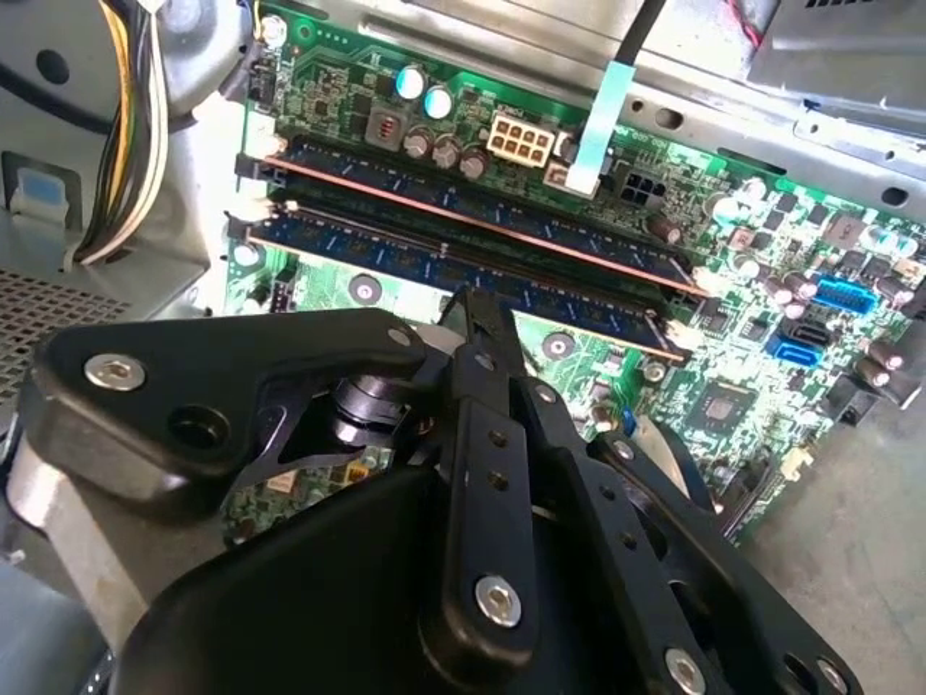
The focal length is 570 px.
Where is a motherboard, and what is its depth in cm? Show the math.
Pixel: (709, 297)
Edges: (242, 156), (880, 400)
Size in pixels = sqrt((880 - 242)^2 + (400 - 156)^2) = 683 px
Actual size ≈ 23.9 cm
Depth = focal length * actual size / size in pixels = 570 * 23.9 / 683 = 19.9 cm
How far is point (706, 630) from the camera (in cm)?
8.9
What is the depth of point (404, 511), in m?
0.078
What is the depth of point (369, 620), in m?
0.061
